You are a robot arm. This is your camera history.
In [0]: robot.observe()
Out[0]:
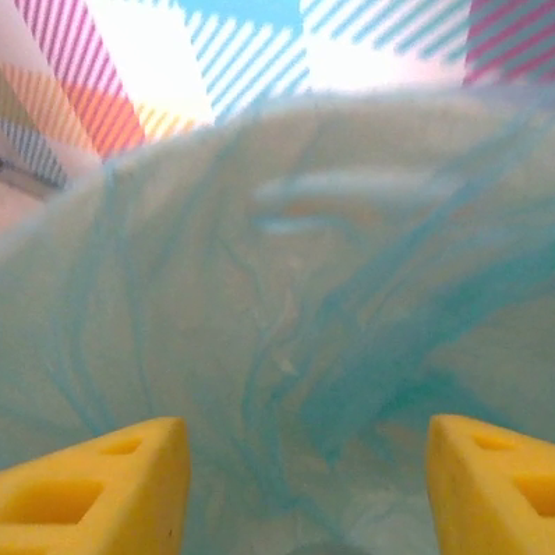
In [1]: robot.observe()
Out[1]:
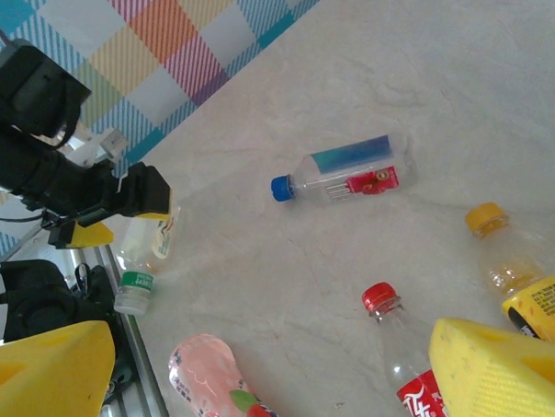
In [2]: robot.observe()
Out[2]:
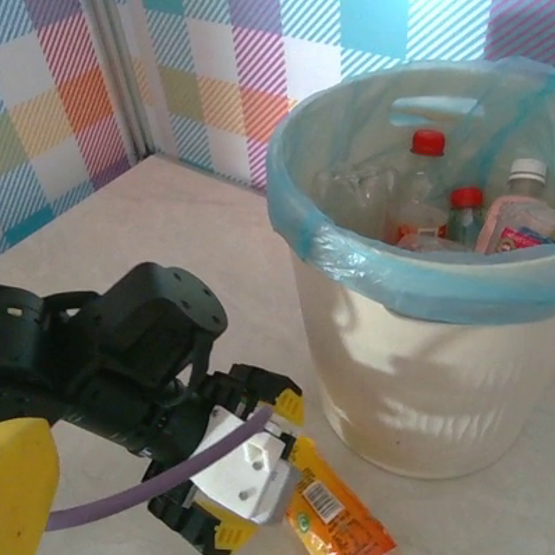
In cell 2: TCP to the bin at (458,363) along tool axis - 9 in
